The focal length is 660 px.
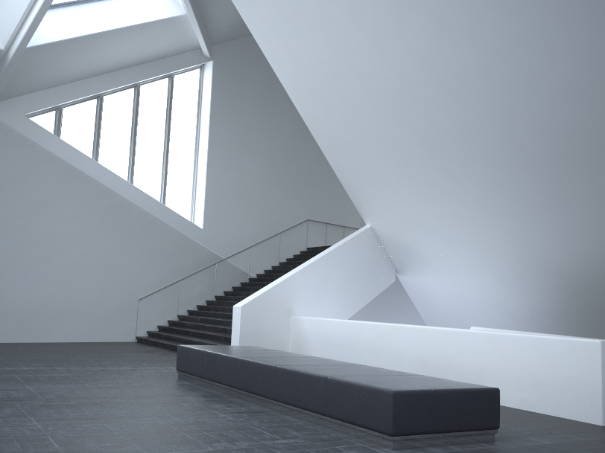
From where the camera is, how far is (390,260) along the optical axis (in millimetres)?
19991

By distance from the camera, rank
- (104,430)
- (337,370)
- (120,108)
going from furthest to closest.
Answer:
1. (120,108)
2. (337,370)
3. (104,430)

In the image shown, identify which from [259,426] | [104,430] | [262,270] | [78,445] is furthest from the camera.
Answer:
[262,270]

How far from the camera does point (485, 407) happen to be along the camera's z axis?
23.4ft

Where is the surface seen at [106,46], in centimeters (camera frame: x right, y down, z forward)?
(-547, -503, 1815)

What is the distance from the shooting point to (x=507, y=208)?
13.0m

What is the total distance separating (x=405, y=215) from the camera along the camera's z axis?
16705 mm

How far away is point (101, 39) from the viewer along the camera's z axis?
17.7 meters

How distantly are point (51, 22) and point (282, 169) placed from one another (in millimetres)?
10542

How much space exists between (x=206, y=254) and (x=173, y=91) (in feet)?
18.5

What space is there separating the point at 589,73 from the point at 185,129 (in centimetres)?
1562

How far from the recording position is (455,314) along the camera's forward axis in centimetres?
1961

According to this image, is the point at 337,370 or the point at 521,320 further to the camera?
the point at 521,320

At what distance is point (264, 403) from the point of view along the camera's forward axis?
8.66 m

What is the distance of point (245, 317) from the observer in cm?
1424

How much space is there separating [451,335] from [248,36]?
16.1m

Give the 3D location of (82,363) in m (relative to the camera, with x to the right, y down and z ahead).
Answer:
(-4.34, 2.71, 12.87)

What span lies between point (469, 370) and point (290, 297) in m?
5.77

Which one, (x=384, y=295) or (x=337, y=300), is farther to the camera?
(x=384, y=295)

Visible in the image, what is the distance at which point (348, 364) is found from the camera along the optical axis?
926cm

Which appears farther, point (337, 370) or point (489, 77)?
point (489, 77)

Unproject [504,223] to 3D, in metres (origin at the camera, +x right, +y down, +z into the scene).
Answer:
(4.04, -0.06, 13.49)

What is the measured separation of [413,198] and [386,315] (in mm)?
11494
